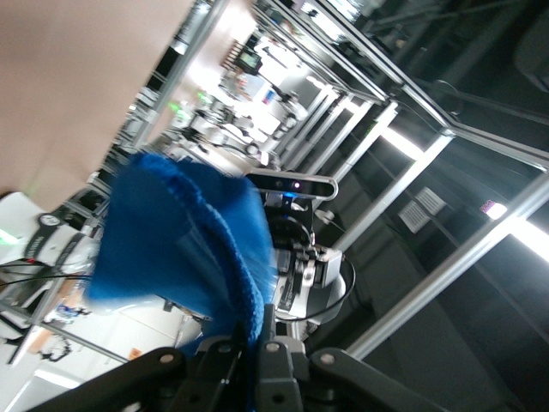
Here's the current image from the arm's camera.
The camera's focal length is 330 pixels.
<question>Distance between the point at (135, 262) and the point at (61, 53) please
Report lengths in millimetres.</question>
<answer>694 millimetres.</answer>
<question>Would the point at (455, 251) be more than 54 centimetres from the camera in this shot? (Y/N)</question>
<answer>Y.</answer>
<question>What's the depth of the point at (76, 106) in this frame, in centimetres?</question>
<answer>88.7 centimetres.</answer>
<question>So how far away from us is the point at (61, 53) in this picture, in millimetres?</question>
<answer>677 millimetres.</answer>
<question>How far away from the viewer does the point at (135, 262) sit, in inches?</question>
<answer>7.8 inches.</answer>
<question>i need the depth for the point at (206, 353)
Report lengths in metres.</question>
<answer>0.119 metres.</answer>
